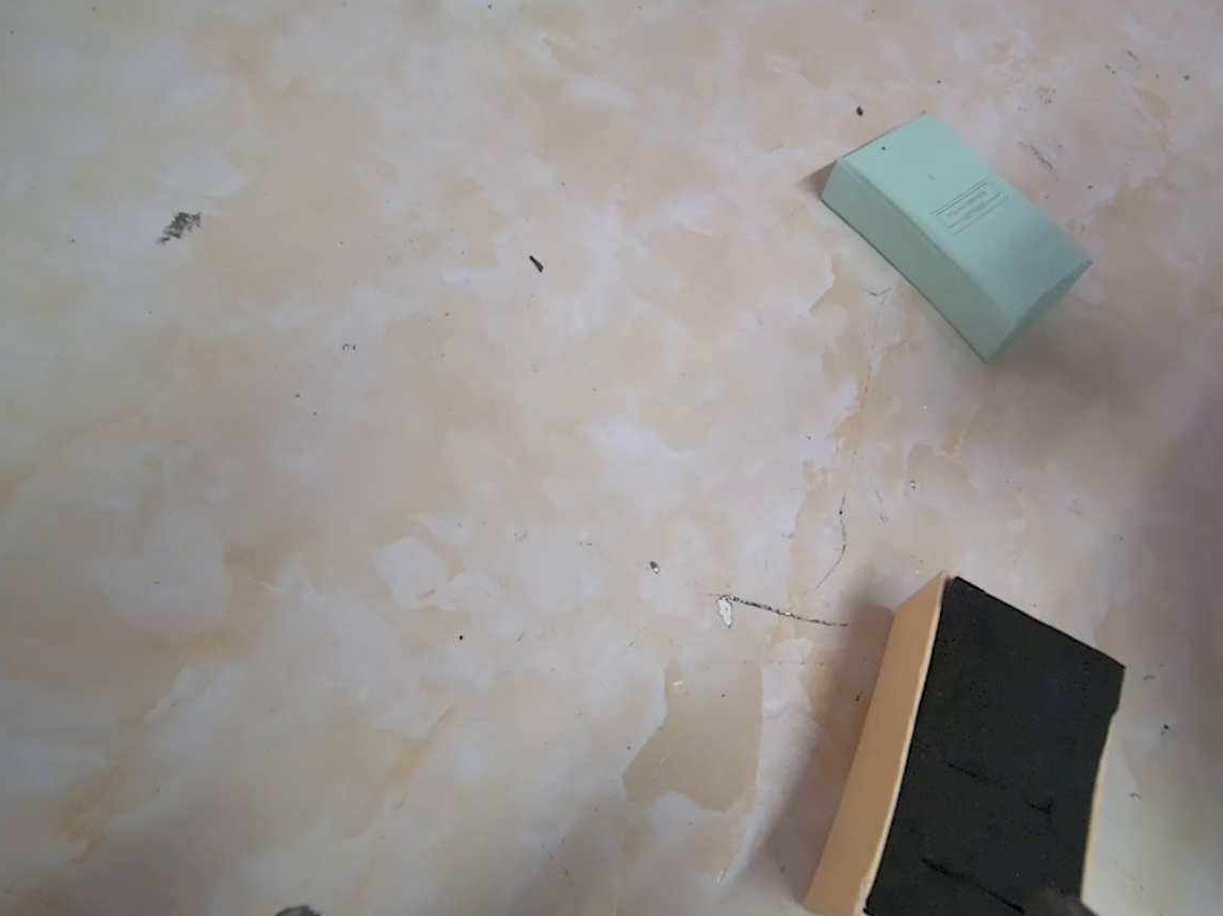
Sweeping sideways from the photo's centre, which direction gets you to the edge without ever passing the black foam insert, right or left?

left

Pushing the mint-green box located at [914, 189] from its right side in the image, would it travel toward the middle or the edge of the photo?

the middle

